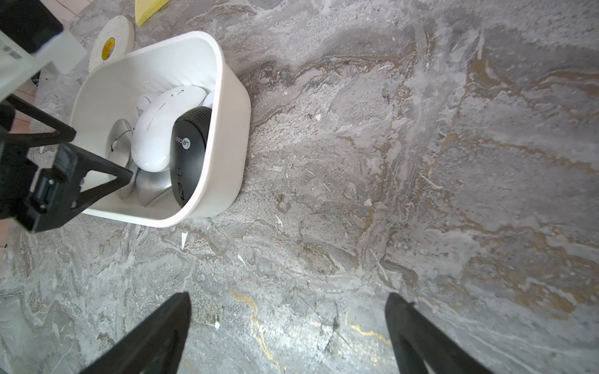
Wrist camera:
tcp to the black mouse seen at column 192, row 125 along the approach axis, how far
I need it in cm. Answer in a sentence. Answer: The approach-axis offset between the TCP and the black mouse seen at column 192, row 125 is 11.8 centimeters.
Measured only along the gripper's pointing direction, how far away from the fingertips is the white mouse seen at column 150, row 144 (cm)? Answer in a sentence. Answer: The remaining forward travel before the fingers are even with the white mouse seen at column 150, row 144 is 14.3 centimeters.
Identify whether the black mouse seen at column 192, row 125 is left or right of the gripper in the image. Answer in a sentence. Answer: From the hand's current position, the black mouse seen at column 192, row 125 is to the left.
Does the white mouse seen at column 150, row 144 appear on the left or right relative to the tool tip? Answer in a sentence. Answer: In the photo, the white mouse seen at column 150, row 144 is found to the left of the gripper.
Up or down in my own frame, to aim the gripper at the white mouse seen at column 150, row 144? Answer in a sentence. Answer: In the gripper's own frame, the vertical direction toward the white mouse seen at column 150, row 144 is up.
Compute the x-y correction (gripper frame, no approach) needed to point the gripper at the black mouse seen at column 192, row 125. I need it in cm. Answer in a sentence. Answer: To center the black mouse seen at column 192, row 125 on the tool axis, the gripper moves 8.3 centimeters to the left and 4.9 centimeters up.
